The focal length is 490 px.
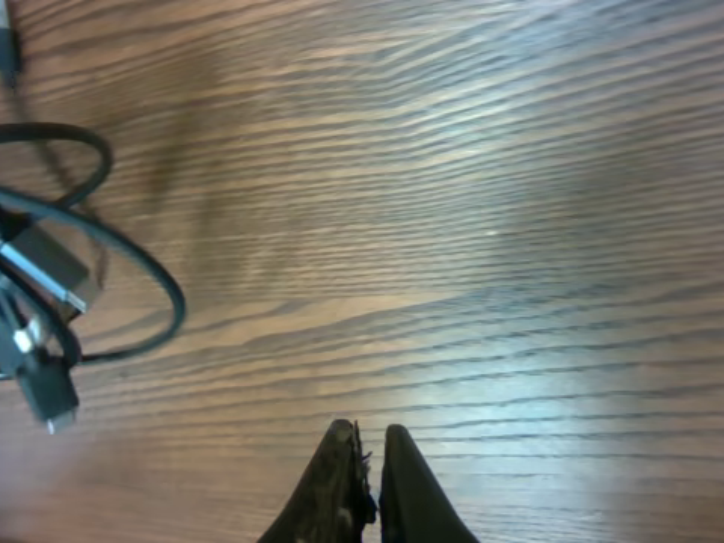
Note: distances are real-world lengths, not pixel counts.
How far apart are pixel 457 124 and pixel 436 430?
0.427ft

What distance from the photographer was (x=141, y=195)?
0.23m

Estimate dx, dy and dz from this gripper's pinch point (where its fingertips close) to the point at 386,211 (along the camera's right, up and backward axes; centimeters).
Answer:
(0.6, 5.7, -9.4)

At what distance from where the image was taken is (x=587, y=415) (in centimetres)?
18.9

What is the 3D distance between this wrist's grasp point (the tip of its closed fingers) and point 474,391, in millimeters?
117

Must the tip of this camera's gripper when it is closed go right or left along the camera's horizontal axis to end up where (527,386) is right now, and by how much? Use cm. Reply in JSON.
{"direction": "right", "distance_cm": 6.3}

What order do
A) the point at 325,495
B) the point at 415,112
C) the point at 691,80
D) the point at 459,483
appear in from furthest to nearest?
the point at 459,483 > the point at 415,112 > the point at 691,80 > the point at 325,495

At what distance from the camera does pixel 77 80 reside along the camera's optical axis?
21.8cm

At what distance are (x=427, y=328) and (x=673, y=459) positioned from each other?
10.6 centimetres

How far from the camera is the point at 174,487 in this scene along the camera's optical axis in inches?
11.59

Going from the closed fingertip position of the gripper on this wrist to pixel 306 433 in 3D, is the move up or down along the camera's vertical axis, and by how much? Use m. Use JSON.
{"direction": "down", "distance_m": 0.046}

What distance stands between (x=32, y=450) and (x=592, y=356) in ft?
1.16

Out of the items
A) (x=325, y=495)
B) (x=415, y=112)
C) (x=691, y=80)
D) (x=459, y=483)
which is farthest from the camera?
(x=459, y=483)

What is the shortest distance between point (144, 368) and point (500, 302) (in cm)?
19.3

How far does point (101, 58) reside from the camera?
0.21m

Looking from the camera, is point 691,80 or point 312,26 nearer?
point 691,80

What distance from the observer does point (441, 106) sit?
0.554 feet

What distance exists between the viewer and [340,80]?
0.584 ft

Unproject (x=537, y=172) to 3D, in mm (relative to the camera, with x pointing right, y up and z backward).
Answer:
(60, 34, -165)

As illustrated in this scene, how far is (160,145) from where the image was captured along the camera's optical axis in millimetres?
215

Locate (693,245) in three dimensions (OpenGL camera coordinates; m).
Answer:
(0.109, 0.009, -0.156)

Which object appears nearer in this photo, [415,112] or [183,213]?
[415,112]

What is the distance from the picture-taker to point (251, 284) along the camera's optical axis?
22.3cm

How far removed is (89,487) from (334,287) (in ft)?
0.80

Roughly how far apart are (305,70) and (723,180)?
0.476 feet

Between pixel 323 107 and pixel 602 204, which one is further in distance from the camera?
pixel 323 107

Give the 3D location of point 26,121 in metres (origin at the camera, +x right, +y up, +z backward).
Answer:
(-0.159, 0.071, -0.236)
